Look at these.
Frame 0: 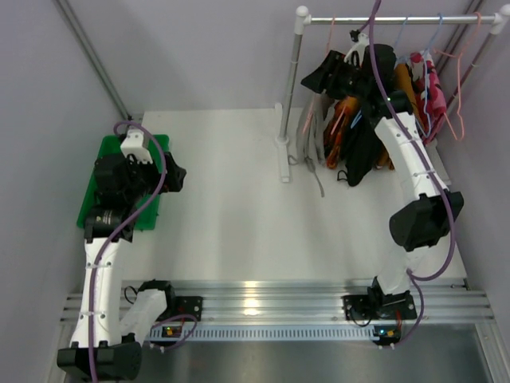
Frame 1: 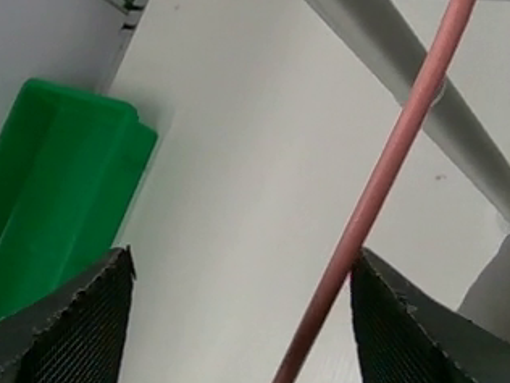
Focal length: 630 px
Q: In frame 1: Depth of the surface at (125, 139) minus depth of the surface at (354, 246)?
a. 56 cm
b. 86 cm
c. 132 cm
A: a.
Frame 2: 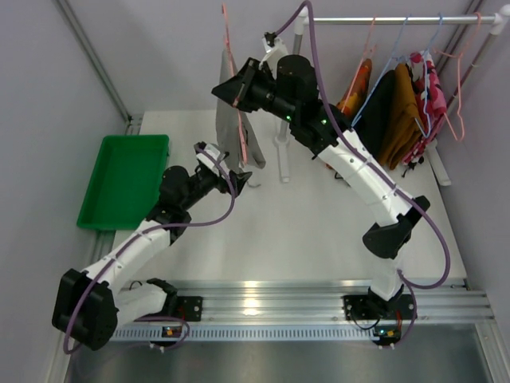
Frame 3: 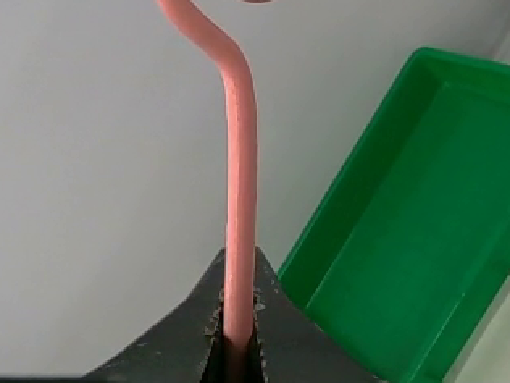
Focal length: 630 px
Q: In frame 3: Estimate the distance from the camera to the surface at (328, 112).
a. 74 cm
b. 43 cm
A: a.
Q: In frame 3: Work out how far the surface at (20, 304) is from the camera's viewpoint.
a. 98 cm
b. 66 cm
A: b.
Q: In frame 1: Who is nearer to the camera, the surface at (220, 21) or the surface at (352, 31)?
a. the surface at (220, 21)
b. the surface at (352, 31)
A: b.
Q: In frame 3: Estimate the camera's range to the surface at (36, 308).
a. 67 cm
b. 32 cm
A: a.
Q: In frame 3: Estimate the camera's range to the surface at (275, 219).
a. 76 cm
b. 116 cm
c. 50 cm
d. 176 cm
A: a.
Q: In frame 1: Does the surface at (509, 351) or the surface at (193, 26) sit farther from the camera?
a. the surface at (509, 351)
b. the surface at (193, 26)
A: b.
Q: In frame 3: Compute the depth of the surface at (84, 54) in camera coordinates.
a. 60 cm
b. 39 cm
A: a.
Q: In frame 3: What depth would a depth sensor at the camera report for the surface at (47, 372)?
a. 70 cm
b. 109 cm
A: a.
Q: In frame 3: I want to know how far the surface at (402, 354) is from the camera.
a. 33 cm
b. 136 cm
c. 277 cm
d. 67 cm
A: d.
